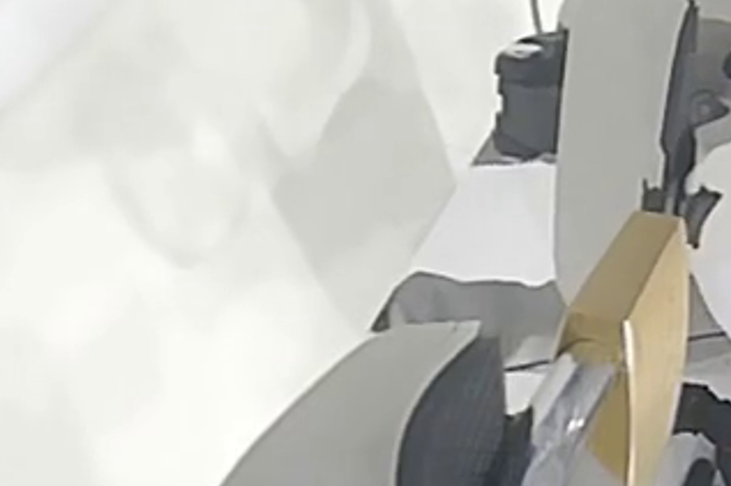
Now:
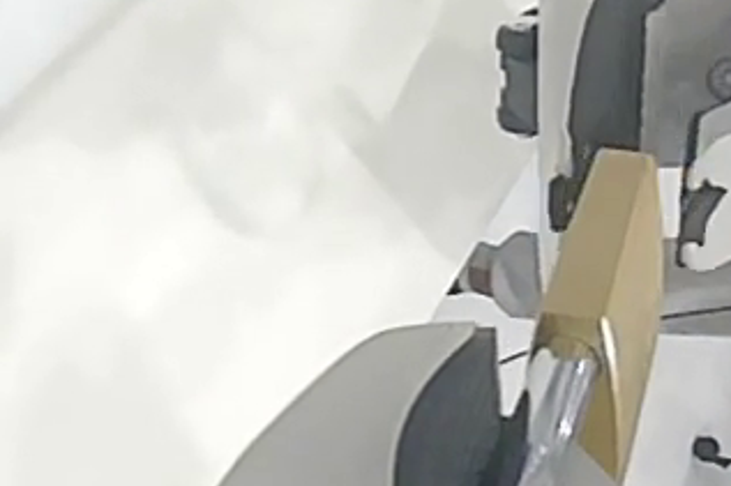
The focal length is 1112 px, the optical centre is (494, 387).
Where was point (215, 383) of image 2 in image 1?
[137, 427]
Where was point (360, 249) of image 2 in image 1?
[279, 289]
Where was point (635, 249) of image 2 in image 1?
moved
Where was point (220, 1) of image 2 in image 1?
[148, 51]
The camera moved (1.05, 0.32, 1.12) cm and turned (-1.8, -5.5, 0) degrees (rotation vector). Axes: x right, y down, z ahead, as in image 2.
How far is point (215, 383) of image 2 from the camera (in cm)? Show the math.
In image 1: (137, 427)
Lens distortion: small
Without the rotation = (137, 427) rotated by (1.8, 5.5, 0) degrees = (252, 391)
Shift in x = 252 - 215 = 37 px
Pixels from centre = 252 - 494 = -242 px
Depth = (focal length * move right - pixels from centre * move ahead) / shift = (1112 * 1.05 - (-242) * 1.12) / 37 = (1167.6 - (-271.04)) / 37 = 1438.64 / 37 = 38.9 cm
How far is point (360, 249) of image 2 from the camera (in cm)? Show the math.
In image 1: (279, 289)
Lens distortion: small
Without the rotation = (279, 289) rotated by (1.8, 5.5, 0) degrees = (388, 255)
Shift in x = 388 - 360 = 28 px
Pixels from centre = 388 - 494 = -106 px
Depth = (focal length * move right - pixels from centre * move ahead) / shift = (1112 * 1.05 - (-106) * 1.12) / 28 = (1167.6 - (-118.72)) / 28 = 1286.32 / 28 = 45.9 cm
